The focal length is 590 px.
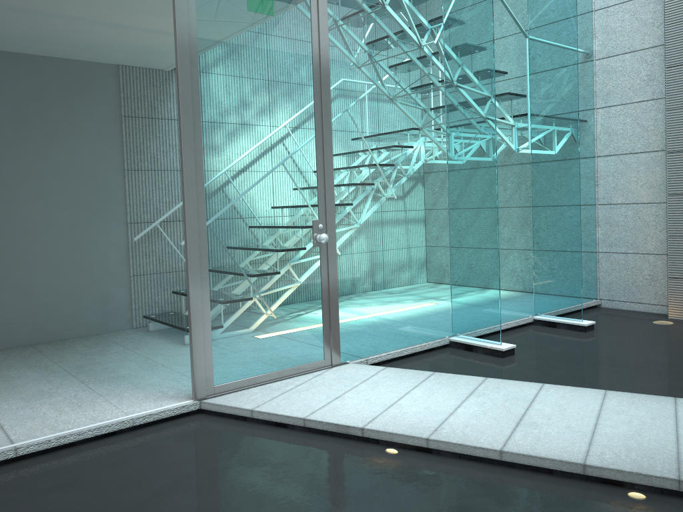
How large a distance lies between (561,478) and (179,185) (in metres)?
3.65

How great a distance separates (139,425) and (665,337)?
3272 mm

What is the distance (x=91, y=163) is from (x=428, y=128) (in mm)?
2463

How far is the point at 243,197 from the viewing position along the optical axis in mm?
2881

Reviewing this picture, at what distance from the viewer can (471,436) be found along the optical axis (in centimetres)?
219

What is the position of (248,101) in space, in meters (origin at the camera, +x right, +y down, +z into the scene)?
(-0.46, -0.66, 2.89)

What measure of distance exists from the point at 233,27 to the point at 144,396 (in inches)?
71.6

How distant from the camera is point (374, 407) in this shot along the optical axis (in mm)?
2555

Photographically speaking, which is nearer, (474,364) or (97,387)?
(97,387)

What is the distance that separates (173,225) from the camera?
4.72 m

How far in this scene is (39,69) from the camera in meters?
4.10

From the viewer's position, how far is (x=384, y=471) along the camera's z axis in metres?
2.07

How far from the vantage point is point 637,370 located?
3.15m

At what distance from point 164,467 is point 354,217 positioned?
1661 mm

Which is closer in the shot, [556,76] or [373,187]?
[373,187]

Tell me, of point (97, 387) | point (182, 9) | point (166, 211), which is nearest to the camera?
point (182, 9)

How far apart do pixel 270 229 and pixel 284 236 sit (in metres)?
0.09

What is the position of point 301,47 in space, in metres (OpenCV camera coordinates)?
(-0.21, -0.98, 3.09)

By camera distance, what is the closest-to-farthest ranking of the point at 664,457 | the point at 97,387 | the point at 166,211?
the point at 664,457 < the point at 97,387 < the point at 166,211

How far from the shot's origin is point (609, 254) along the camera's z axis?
4946 millimetres

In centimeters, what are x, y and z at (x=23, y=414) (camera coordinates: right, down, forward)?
(-142, 80, 263)

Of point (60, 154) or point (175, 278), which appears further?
point (175, 278)

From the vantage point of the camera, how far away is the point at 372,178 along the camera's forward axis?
3405mm
